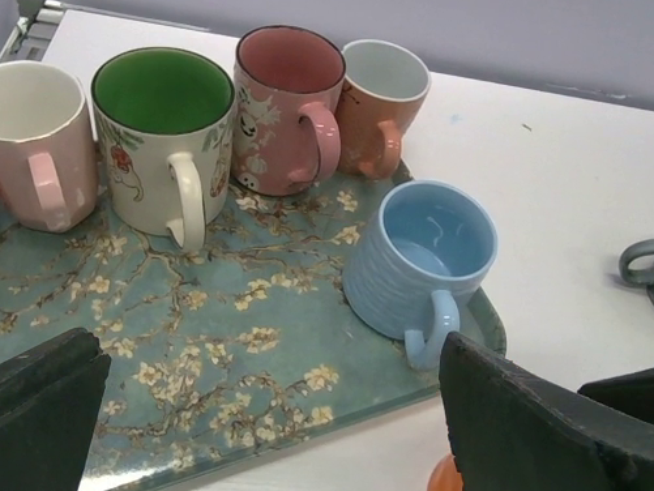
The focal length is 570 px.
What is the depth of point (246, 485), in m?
0.377
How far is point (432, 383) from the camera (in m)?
0.434
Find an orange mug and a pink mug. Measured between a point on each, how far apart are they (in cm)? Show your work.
Orange mug: pixel (388, 80), depth ~ 49.4 cm
Pink mug: pixel (289, 73), depth ~ 46.4 cm
Offset in the image plane ~ 8.7 cm
Depth offset = 49.4 - 46.4 = 3.0 cm
Straight-line distance = sqrt(offset in the image plane**2 + depth offset**2) = sqrt(8.7**2 + 3.0**2) = 9.2 cm
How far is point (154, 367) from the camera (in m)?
0.406
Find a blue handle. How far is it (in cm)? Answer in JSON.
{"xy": [423, 351], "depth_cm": 40.7}
